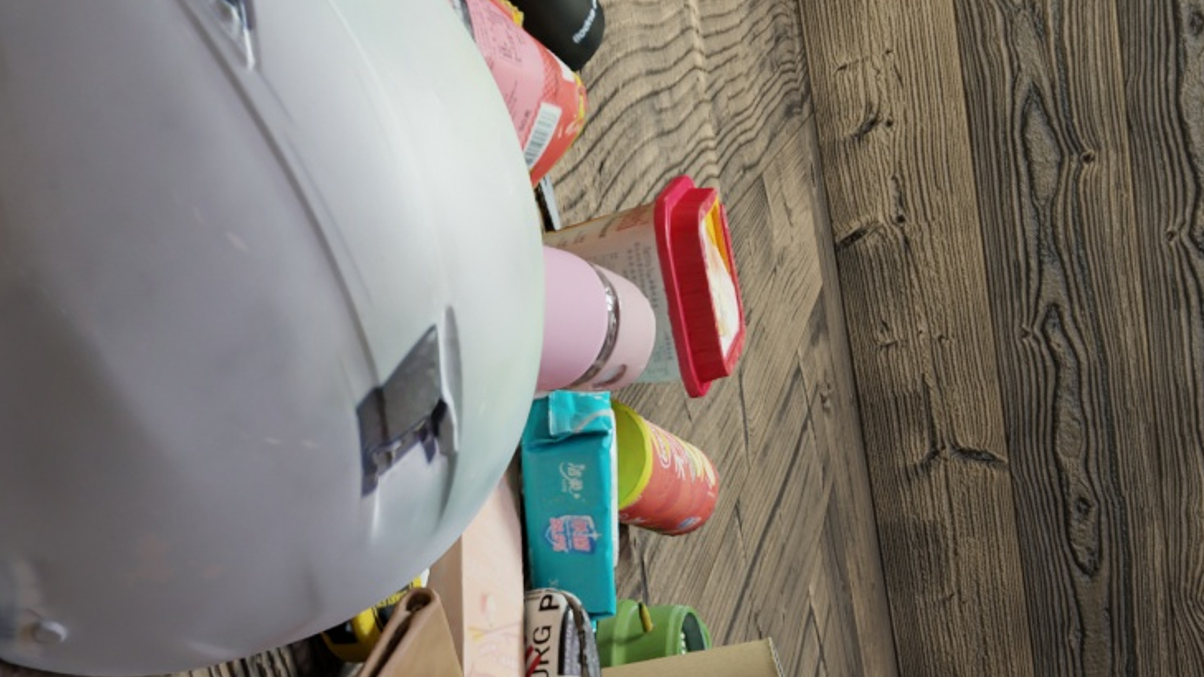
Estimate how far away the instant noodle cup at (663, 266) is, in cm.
88.7
